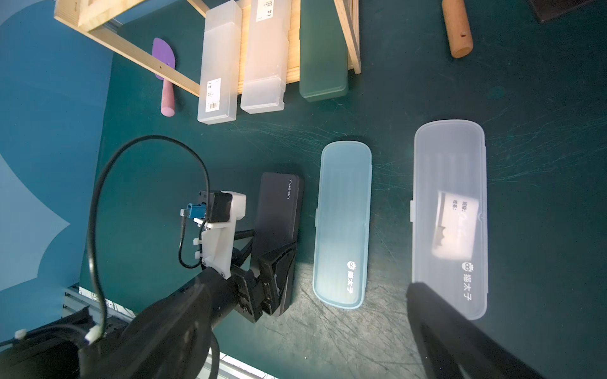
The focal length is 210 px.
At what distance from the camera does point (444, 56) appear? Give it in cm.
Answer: 29.1 centimetres.
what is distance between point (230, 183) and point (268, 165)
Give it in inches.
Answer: 3.4 inches.
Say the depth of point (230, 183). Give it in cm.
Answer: 40.7 centimetres.
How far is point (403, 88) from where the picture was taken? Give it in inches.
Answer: 12.1 inches.
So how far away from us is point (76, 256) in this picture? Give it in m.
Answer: 0.577 metres.
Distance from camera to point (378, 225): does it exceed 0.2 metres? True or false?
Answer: True.
